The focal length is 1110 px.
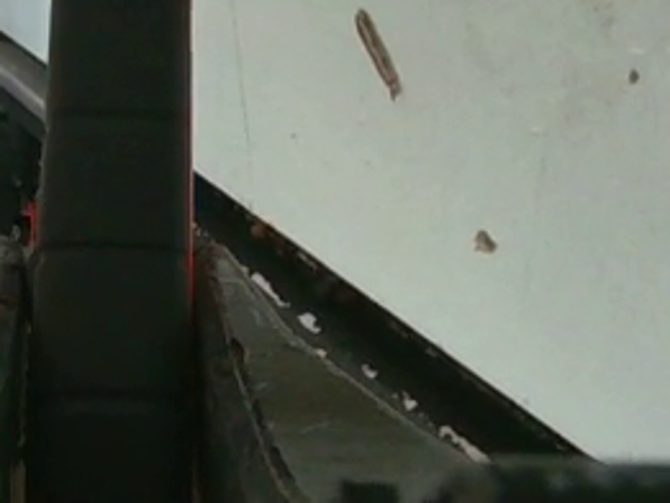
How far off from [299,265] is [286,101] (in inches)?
2.19

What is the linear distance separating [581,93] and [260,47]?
0.421 ft

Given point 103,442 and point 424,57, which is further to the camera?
point 424,57

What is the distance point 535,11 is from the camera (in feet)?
0.868

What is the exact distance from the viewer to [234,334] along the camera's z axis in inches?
4.27

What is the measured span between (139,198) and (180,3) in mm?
25

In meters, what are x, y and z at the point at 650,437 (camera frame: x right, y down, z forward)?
(0.067, 0.040, 0.265)

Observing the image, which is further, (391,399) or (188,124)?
(391,399)

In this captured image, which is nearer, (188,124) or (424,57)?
(188,124)

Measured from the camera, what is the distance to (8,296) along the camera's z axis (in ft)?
0.386

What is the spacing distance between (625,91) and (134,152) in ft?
0.514

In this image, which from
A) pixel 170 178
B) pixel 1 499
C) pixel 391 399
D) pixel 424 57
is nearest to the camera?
pixel 1 499

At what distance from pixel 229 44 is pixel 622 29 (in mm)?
159

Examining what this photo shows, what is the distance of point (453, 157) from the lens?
0.297 m

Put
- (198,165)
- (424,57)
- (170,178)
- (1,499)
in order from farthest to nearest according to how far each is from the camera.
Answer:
1. (198,165)
2. (424,57)
3. (170,178)
4. (1,499)

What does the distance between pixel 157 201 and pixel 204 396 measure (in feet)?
0.070

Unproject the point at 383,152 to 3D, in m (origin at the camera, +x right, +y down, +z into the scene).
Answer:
(0.012, -0.028, 0.318)

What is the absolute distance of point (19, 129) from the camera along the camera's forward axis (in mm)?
520

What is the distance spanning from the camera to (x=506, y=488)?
38mm

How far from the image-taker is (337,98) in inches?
13.00

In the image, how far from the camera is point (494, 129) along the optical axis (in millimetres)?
282

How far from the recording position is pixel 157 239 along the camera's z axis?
11.7cm

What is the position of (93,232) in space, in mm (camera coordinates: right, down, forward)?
(-26, -2, 115)
